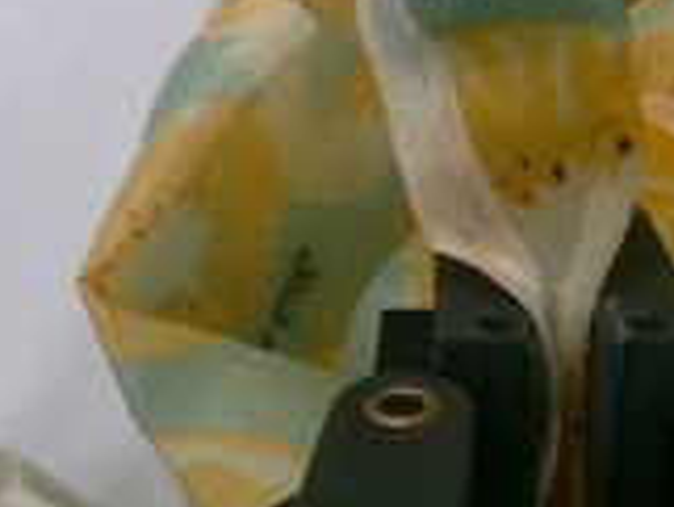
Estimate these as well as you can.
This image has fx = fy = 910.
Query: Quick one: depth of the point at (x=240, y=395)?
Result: In camera coordinates, the point at (x=240, y=395) has a depth of 5.0 inches.
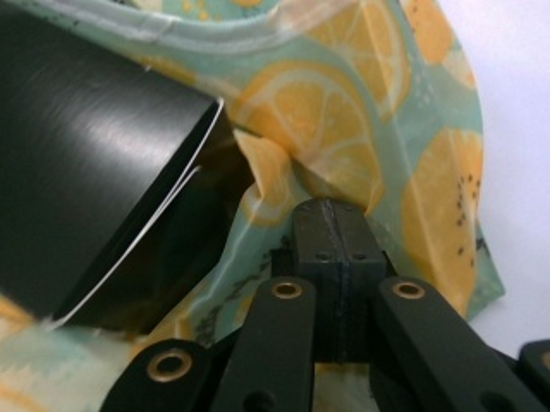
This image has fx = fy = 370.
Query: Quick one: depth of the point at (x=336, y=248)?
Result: In camera coordinates, the point at (x=336, y=248) has a depth of 3.2 inches.
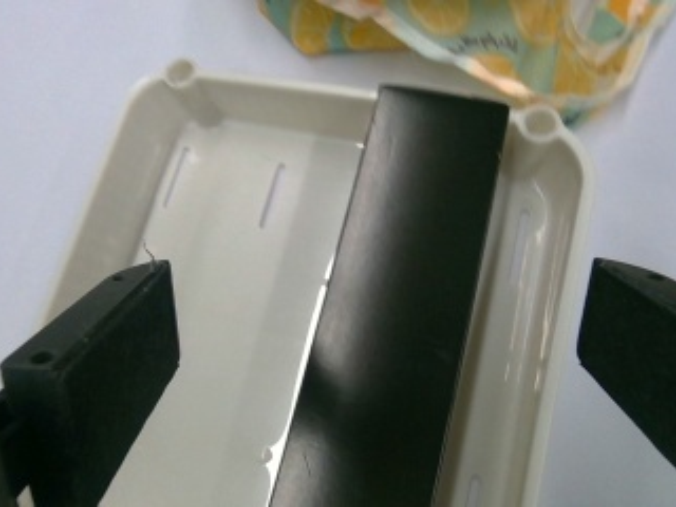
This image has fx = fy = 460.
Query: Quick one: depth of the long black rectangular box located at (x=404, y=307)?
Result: In camera coordinates, the long black rectangular box located at (x=404, y=307) has a depth of 5.8 inches.
